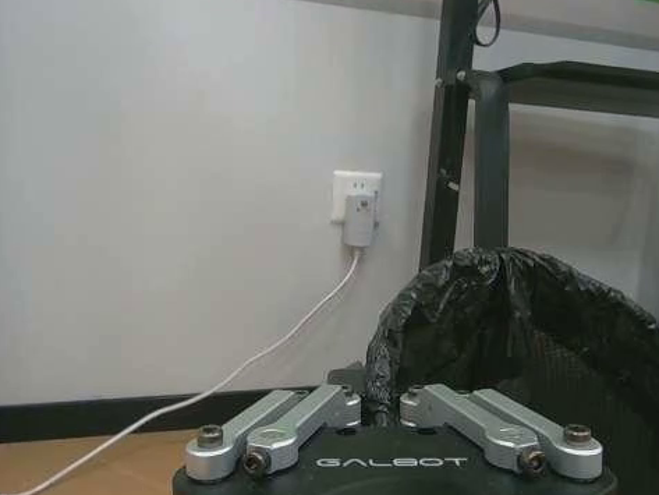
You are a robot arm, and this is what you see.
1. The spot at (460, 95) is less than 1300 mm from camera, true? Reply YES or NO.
YES
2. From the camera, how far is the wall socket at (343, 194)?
around 884 mm
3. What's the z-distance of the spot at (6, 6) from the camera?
around 728 mm
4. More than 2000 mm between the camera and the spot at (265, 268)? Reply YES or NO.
NO
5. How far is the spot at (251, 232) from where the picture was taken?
around 866 mm
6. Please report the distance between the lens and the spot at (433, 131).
around 808 mm
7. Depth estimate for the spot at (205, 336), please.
around 877 mm
